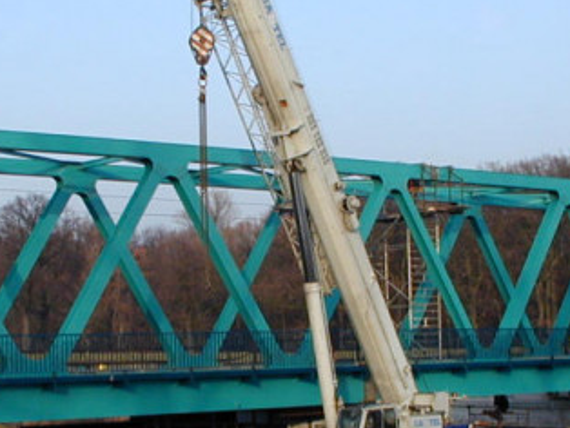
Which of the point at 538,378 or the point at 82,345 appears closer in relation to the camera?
the point at 82,345

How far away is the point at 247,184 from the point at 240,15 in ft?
26.3

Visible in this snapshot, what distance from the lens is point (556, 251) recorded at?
63095 mm

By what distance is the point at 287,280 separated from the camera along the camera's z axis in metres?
60.3

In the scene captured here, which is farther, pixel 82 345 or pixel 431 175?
pixel 431 175

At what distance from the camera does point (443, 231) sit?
35481 millimetres

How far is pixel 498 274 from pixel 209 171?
1102 cm

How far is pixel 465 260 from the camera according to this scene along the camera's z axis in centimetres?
6012

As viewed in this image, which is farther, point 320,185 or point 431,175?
point 431,175

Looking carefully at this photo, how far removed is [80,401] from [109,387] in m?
0.70

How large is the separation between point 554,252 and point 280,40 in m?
42.9

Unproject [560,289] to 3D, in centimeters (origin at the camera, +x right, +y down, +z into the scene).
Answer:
(1416, 390, 6480)

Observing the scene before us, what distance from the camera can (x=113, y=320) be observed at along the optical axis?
5711 cm

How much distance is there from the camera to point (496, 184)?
33677 mm

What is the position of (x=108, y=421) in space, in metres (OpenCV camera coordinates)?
(-4.49, 5.26, 31.29)

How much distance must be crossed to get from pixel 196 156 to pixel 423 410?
25.0 feet

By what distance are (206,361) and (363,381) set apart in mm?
3942

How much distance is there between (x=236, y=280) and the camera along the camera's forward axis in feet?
90.6

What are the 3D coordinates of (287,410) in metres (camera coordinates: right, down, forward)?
(0.07, 5.02, 31.66)

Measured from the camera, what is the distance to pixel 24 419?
2288cm

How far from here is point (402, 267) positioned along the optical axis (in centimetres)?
3988
